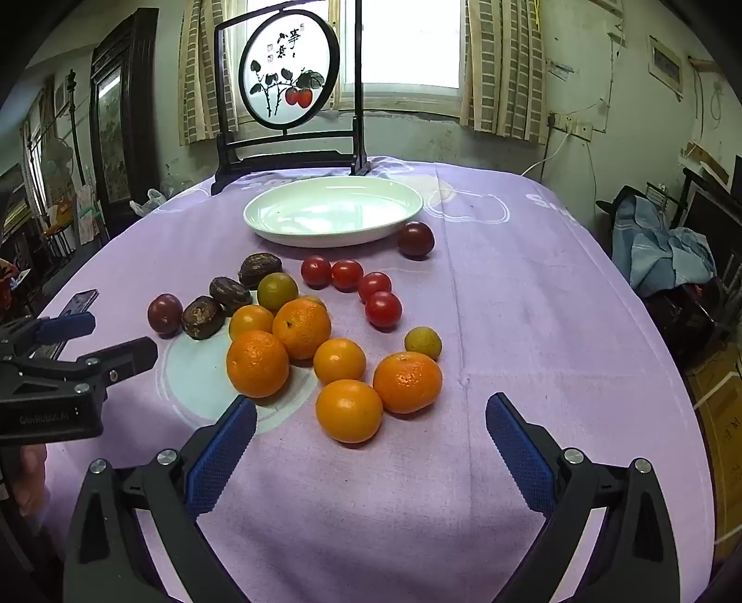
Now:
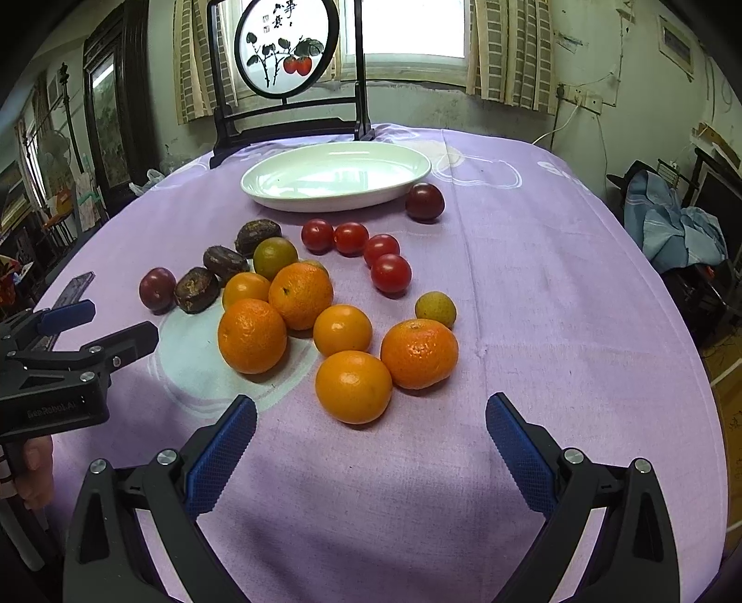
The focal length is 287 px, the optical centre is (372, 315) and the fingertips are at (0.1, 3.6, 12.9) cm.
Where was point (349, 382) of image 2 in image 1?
[346, 406]
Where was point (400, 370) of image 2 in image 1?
[390, 396]
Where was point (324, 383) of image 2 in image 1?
[323, 407]
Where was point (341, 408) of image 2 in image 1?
[337, 429]
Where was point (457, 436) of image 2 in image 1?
[440, 454]
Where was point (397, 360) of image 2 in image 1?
[387, 387]
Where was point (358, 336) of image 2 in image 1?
[353, 366]
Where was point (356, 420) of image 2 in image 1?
[351, 440]
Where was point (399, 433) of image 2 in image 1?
[390, 451]
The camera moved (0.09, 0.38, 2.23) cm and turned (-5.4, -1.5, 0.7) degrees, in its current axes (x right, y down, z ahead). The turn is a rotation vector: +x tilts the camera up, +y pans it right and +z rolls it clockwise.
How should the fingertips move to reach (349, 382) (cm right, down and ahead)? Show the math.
Same point in image 1: (346, 406)
Lens distortion: small
With the camera's turn undone = (346, 406) rotated by (5.4, 1.5, -0.7) degrees = (355, 377)
Parallax in x = 355 − 349 = 6 px, too small to triangulate
Depth ≈ 13.2 cm
Right of the camera = (x − centre x) × depth ÷ focal length = (349 − 372) × 13.2 ÷ 287 = -1.1 cm
Down from the camera = (y − centre y) × depth ÷ focal length = (382 − 315) × 13.2 ÷ 287 = 3.1 cm
Offset = (right, down, depth) − fingertips = (-1.1, 3.1, 13.2) − (0.1, 3.6, 12.9) = (-1.2, -0.5, 0.3) cm
Between the fingers? yes
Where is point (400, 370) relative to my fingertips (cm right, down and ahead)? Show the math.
Same point in image 1: (390, 396)
Lens distortion: small
With the camera's turn undone = (390, 396) rotated by (5.4, 1.5, -0.7) degrees = (398, 367)
Parallax in y = 367 − 370 = -3 px, too small to triangulate
Depth ≈ 14.6 cm
Right of the camera = (x − centre x) × depth ÷ focal length = (400 − 372) × 14.6 ÷ 287 = 1.4 cm
Down from the camera = (y − centre y) × depth ÷ focal length = (370 − 315) × 14.6 ÷ 287 = 2.8 cm
Offset = (right, down, depth) − fingertips = (1.4, 2.8, 14.6) − (0.1, 3.6, 12.9) = (1.3, -0.8, 1.7) cm
Between the fingers? no
